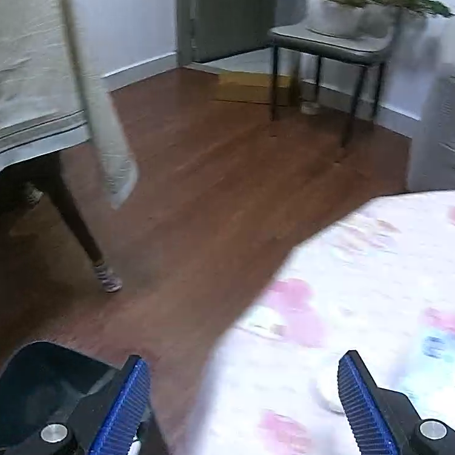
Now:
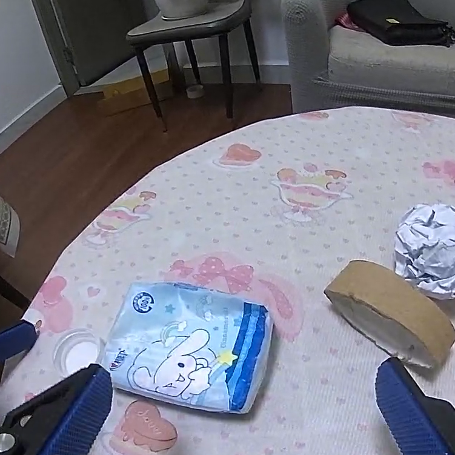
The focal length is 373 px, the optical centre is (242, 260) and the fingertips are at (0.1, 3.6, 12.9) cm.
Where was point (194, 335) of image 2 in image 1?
out of view
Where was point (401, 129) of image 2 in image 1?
out of view
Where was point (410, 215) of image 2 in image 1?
out of view
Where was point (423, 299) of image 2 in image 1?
out of view
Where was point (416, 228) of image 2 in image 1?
out of view
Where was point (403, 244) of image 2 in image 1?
out of view
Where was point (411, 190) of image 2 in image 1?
out of view
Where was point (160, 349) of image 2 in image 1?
[445, 397]
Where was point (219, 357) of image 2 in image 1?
out of view
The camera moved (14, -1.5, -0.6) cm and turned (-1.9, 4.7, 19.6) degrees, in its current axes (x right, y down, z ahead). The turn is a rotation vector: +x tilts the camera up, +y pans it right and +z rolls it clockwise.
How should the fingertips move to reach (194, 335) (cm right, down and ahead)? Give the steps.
Match in image 1: out of view, so can't triangulate
Estimated depth ≈ 17.2 cm
Right of the camera = (x - centre x) × depth / focal length = (194 - 242) × 17.2 / 373 = -2.2 cm
Down from the camera = (y - centre y) × depth / focal length = (335 - 260) × 17.2 / 373 = 3.5 cm
From the fingertips = (right, down, depth) - fingertips = (-2.2, 3.5, 17.2) - (0.1, 3.6, 12.9) = (-2.3, -0.1, 4.3) cm
Between the fingers? no
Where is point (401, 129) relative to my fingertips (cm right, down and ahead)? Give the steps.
Match in image 1: out of view, so can't triangulate
Estimated depth ≈ 28.9 cm
Right of the camera ≈ 13.8 cm
Down from the camera ≈ -11.4 cm
From the fingertips = (right, down, depth) - fingertips = (13.8, -11.4, 28.9) - (0.1, 3.6, 12.9) = (13.7, -15.0, 16.0) cm
Between the fingers? no
